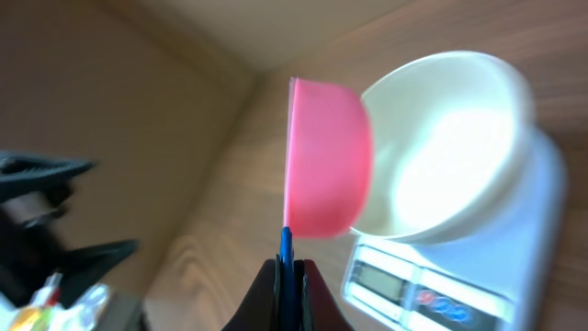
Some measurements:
To push the white bowl at pixel (450,104) off the farther of the photo's left and right edges, which side of it do I poke, right or left? Return JSON.
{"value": "right"}
If every pixel's y were replaced by height minus y, which side would the white bowl at pixel (450,104) land on, left or right? Return JSON.
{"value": "right"}
